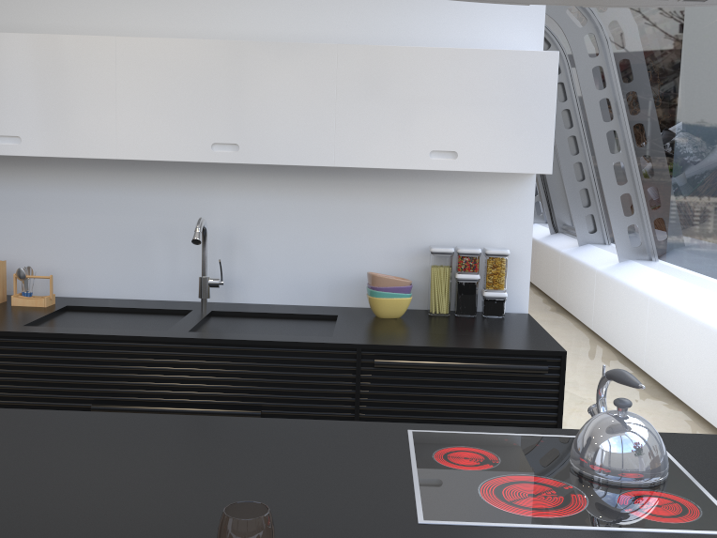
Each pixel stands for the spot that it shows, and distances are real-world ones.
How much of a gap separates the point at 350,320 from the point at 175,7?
165cm

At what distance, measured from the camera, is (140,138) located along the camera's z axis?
3.57m

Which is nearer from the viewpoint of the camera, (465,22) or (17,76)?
(17,76)

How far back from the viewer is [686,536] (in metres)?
1.58

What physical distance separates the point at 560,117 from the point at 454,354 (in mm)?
6455

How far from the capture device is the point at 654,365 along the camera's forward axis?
6023 mm

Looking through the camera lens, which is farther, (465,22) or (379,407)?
(465,22)

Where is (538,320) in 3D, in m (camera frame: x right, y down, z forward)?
(1.84, 0.53, 8.49)

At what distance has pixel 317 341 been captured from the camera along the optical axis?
3.20 m

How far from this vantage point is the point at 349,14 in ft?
12.5

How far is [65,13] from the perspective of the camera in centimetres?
384

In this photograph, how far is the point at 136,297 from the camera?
4.00 metres

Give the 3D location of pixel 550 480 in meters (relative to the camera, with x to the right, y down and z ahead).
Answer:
(0.42, 0.47, 1.84)

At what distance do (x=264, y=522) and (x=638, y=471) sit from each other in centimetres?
90

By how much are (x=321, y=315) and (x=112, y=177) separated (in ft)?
3.91

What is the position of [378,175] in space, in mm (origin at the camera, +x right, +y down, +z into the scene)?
(95, -441, 3902)

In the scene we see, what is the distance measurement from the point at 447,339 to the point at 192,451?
1.54m

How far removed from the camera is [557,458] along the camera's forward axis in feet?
6.50

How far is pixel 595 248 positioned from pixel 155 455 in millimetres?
7531

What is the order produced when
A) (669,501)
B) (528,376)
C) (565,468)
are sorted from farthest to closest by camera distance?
(528,376), (565,468), (669,501)

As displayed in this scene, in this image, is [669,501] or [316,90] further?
[316,90]

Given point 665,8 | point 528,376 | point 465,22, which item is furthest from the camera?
point 665,8

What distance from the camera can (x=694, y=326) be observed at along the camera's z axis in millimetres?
5300
